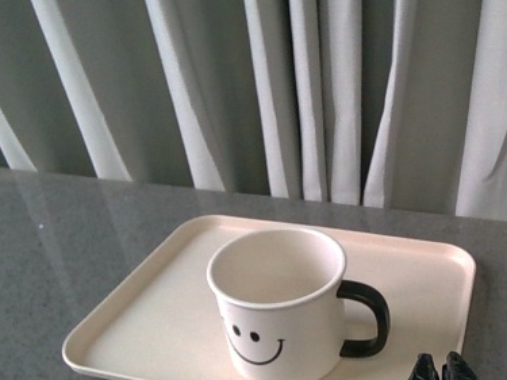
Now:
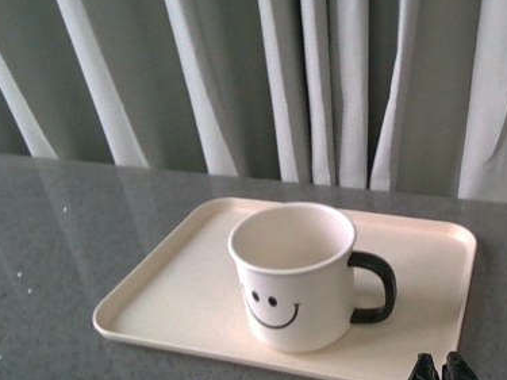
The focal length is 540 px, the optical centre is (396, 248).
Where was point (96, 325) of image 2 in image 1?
[65, 357]
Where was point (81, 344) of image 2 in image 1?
[49, 378]
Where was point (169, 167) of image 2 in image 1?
[153, 180]
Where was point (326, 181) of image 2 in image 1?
[317, 197]
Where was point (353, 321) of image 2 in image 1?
[343, 354]
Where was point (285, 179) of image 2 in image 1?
[275, 194]
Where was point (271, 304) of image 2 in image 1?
[253, 340]
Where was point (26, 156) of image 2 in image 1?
[3, 168]
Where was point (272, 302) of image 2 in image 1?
[254, 337]
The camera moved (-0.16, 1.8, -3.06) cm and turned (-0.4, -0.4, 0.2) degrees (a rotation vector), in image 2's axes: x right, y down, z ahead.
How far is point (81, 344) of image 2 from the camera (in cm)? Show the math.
Same point in image 1: (49, 378)
Lens distortion: small
With the camera's turn undone = (49, 378) rotated by (0.4, 0.4, -0.2) degrees = (55, 375)
Disparity in y = 375 - 344 = 31 px
Pixels from centre = 375 - 248 = 127 px
Depth = (focal length * move down - pixels from centre * move ahead) / disparity = (540 * 1.8 - 127 * (-3.06)) / 31 = (972 - (-388.62)) / 31 = 1360.62 / 31 = 43.9 cm
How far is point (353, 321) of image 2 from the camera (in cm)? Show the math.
Same point in image 1: (343, 354)
Lens distortion: small
With the camera's turn undone = (343, 354) rotated by (0.4, 0.4, -0.2) degrees = (347, 350)
Disparity in y = 350 - 321 = 29 px
Pixels from centre = 350 - 248 = 102 px
Depth = (focal length * move down - pixels from centre * move ahead) / disparity = (540 * 1.8 - 102 * (-3.06)) / 29 = (972 - (-312.12)) / 29 = 1284.12 / 29 = 44.3 cm
